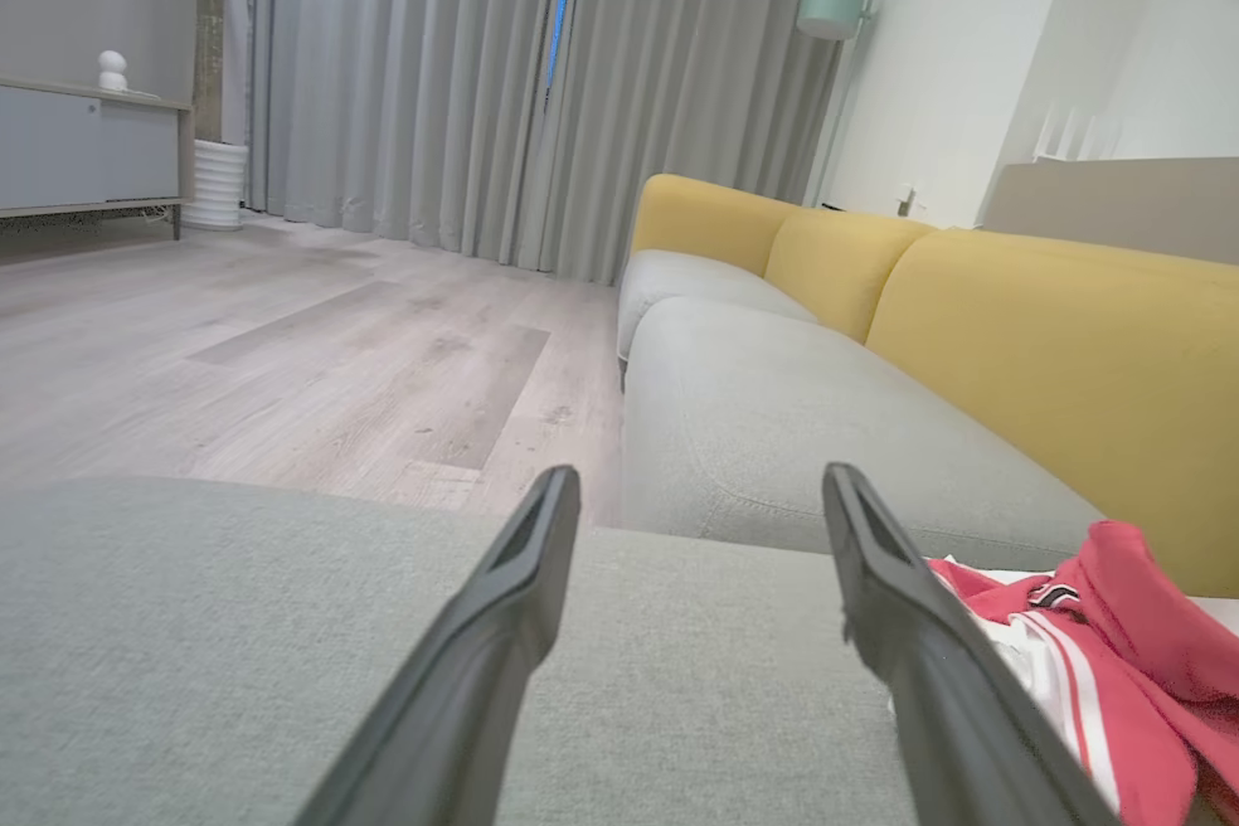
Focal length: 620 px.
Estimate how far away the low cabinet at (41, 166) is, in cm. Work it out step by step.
Physical size ~ 35.2 cm
Edges: (41, 82), (41, 213)
Size in pixels = 213 - 82 = 131 px
Depth = focal length * physical size / size in pixels = 620 * 35.2 / 131 = 166.6 cm
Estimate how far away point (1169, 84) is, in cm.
152.2
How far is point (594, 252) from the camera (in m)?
3.530
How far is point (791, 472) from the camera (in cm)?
62.4
